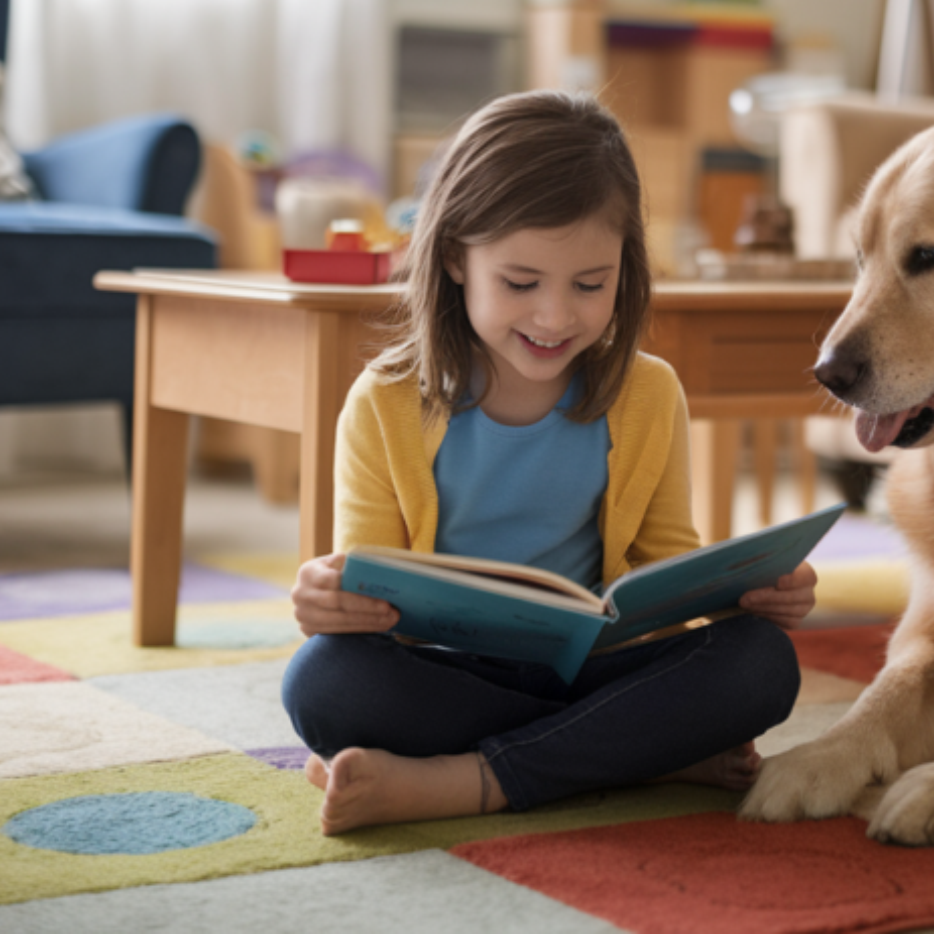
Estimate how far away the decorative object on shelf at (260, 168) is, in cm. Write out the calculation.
Edge pixels: (239, 135), (274, 208)
Real size ≈ 19.3 cm
Size in the image = sqrt((274 - 239)^2 + (208 - 135)^2) = 81 px
Focal length ≈ 1720 px
Distance from the camera = focal length * real size / size in the image = 1720 * 19.3 / 81 = 409.8 cm
